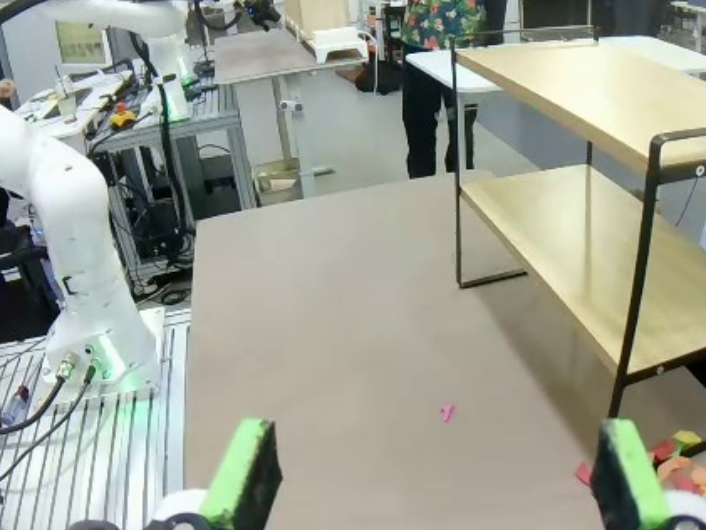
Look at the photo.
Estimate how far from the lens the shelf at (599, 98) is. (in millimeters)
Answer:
488
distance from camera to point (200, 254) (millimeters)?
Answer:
1044
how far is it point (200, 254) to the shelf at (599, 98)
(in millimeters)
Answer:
748
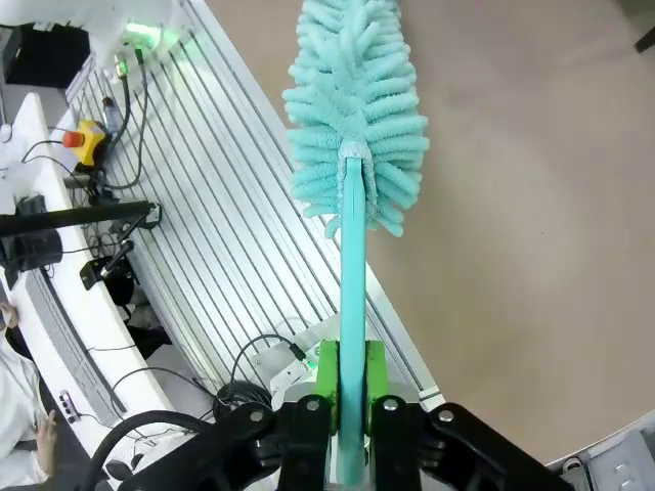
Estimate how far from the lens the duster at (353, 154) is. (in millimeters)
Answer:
144
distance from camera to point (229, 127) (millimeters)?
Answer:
584
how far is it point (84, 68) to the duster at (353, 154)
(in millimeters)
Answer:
933
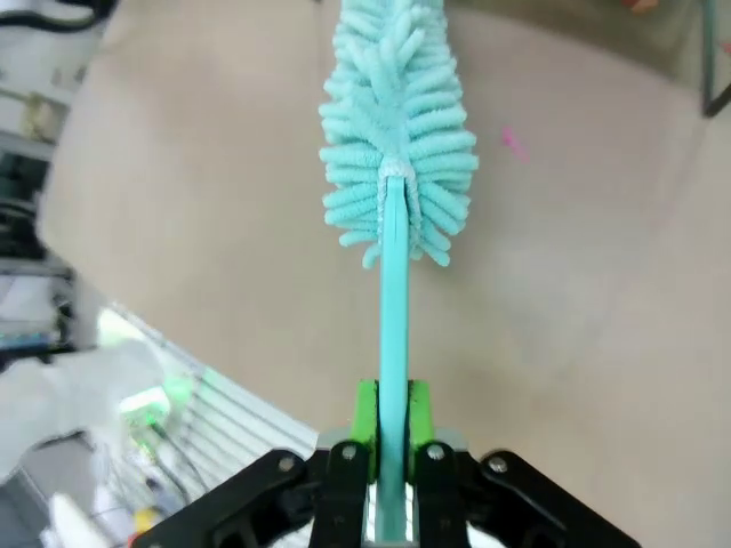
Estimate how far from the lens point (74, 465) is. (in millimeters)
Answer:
1710
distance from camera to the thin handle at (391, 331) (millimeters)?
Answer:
132
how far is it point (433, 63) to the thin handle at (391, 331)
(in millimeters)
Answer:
125
